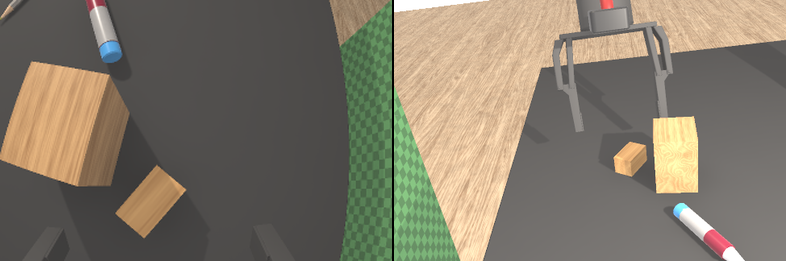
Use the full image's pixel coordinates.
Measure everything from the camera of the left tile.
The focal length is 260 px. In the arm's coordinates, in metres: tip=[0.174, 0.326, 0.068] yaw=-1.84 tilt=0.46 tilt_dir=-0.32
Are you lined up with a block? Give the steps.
Block: at (151, 202)
Going straight down, the gripper lands at: (160, 225)
Error right in the image ≈ -0.004 m
Error up in the image ≈ 0.020 m
Image right, in the arm's axes = (cos(yaw), sin(yaw)) = (cos(-1.84), sin(-1.84)) = (-0.266, -0.964)
Image up, in the arm's axes = (-sin(yaw), cos(yaw)) = (0.964, -0.266)
Move = error right × image right + error up × image up = -0.004 × (-0.266, -0.964) + 0.020 × (0.964, -0.266) = (0.020, -0.001) m
Goal = tip + move = (0.174, 0.326) + (0.020, -0.001) = (0.194, 0.325) m
Distance to move = √(0.020² + (-0.001)²) = 0.02002 m
Lined up (within 0.02 m)? 0.02002 ≥ 0.02, so no
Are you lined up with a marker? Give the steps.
Marker: at (102, 21)
Going straight down, the gripper lands at: (160, 225)
Error right in the image ≈ -0.044 m
Error up in the image ≈ 0.160 m
Image right, in the arm's axes = (cos(yaw), sin(yaw)) = (cos(-1.84), sin(-1.84)) = (-0.266, -0.964)
Image up, in the arm's axes = (-sin(yaw), cos(yaw)) = (0.964, -0.266)
Move = error right × image right + error up × image up = -0.044 × (-0.266, -0.964) + 0.160 × (0.964, -0.266) = (0.166, 0.000) m
Goal = tip + move = (0.174, 0.326) + (0.166, 0.000) = (0.340, 0.326) m
Distance to move = √(0.166² + 0.000²) = 0.166 m
Lined up (within 0.02 m)? 0.166 ≥ 0.02, so no
